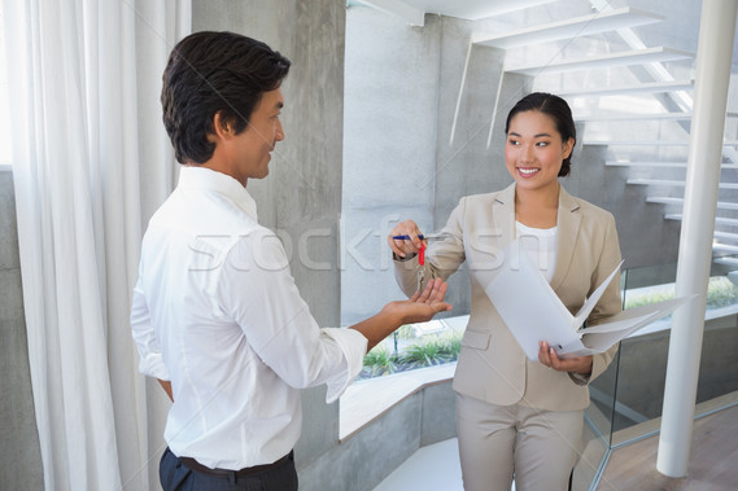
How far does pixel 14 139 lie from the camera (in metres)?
1.41

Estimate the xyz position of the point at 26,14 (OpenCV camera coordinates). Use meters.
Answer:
(-0.86, -0.58, 1.40)

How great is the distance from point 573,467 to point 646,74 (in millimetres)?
5245

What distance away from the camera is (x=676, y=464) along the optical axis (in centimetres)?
265

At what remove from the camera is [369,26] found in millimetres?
4287

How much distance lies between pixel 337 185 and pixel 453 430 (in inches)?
94.9

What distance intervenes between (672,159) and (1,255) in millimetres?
6455

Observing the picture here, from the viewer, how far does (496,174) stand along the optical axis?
501 centimetres

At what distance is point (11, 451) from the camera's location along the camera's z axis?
5.02 feet

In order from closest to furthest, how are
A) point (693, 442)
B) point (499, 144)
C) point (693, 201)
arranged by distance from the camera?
1. point (693, 201)
2. point (693, 442)
3. point (499, 144)

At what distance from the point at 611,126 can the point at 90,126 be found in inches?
208

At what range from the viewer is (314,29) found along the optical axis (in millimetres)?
2410

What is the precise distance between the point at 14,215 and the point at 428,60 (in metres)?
3.70

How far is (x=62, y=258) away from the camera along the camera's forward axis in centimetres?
150

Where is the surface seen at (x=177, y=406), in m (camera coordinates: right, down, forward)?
(-0.36, 0.30, 1.03)

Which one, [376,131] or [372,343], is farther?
[376,131]

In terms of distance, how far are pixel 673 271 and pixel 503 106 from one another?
7.33 ft

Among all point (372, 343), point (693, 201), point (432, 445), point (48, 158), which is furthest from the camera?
point (432, 445)

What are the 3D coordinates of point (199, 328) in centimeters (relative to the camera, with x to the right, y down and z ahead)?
(-28, 14, 93)

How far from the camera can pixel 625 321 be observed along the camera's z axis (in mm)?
1251

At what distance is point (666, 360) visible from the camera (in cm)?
311

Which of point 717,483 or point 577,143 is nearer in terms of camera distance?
point 717,483

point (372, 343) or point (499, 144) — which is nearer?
point (372, 343)
